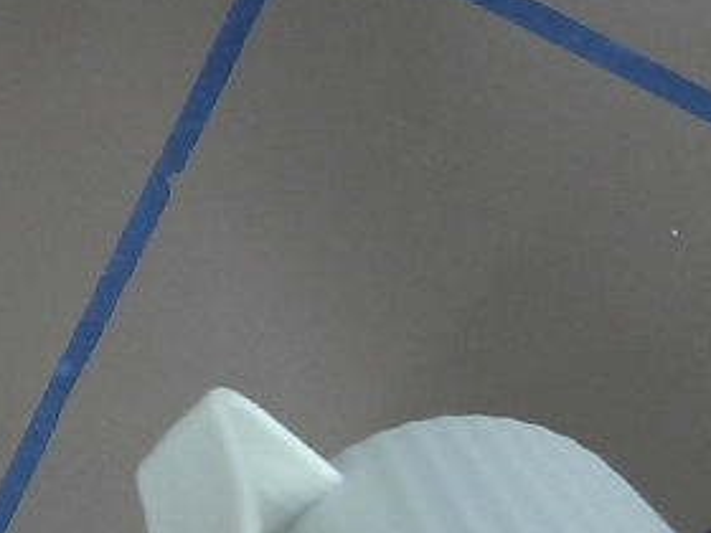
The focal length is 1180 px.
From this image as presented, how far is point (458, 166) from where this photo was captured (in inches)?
17.00

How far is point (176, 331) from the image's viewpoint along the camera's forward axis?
430 millimetres

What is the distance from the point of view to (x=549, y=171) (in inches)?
17.28

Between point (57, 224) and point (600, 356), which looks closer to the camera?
point (57, 224)

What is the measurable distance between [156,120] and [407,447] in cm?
22.9

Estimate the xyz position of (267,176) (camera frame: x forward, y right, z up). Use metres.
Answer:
(0.419, -0.031, 0.032)

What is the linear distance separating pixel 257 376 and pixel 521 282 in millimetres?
104

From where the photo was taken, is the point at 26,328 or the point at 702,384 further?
the point at 702,384

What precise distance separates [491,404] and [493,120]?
0.366 feet

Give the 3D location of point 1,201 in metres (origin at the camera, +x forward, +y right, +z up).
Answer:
(0.402, -0.123, 0.023)

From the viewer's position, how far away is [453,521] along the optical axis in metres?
0.184

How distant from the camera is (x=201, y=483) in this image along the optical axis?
17.6 cm

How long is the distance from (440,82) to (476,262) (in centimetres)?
6.9

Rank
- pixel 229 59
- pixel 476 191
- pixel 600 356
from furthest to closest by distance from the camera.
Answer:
pixel 600 356, pixel 476 191, pixel 229 59

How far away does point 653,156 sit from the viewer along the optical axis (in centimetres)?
44.5

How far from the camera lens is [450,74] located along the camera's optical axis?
16.54 inches

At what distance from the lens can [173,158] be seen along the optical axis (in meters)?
0.410

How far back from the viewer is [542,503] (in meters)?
0.189

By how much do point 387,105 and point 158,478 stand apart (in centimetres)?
25.3

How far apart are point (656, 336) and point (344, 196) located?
0.447 feet

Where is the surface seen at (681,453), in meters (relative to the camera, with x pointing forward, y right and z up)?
(0.489, 0.129, -0.075)

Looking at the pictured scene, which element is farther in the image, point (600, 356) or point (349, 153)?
point (600, 356)

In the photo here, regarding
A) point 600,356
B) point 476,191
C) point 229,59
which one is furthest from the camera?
point 600,356
